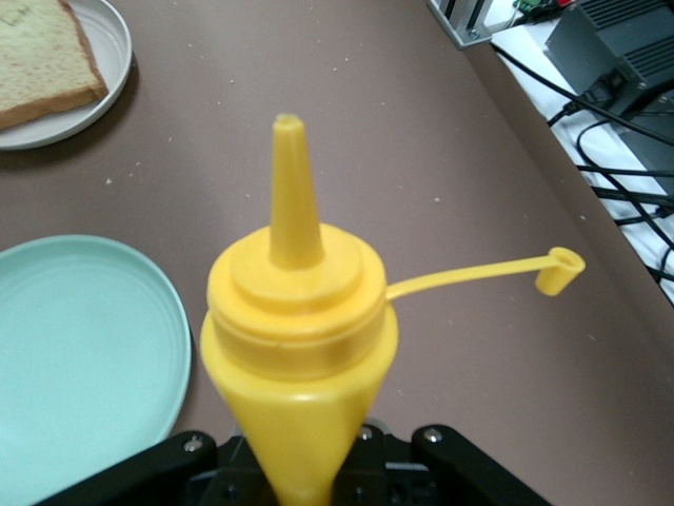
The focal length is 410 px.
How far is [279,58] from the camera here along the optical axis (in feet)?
1.40

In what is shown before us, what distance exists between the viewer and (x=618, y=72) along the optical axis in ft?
1.29

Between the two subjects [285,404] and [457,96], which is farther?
[457,96]

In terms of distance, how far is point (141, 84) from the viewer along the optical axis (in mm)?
404

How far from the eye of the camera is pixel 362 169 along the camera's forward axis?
0.39m

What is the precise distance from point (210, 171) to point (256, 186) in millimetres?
46

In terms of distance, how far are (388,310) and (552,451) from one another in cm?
29.1

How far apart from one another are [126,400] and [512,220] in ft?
1.16

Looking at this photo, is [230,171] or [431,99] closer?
[230,171]

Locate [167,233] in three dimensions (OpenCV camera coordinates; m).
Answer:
(-0.149, -0.018, 0.352)

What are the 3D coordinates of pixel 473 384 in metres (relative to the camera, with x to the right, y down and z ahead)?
(0.106, 0.103, 0.323)

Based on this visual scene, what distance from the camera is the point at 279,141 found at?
78mm

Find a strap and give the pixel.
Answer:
(463, 277)

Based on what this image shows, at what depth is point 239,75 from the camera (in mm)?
416

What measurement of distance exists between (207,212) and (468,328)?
0.805 feet

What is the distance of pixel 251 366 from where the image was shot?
8.7 cm

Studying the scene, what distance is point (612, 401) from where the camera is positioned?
1.064 ft

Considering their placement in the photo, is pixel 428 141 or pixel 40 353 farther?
pixel 428 141
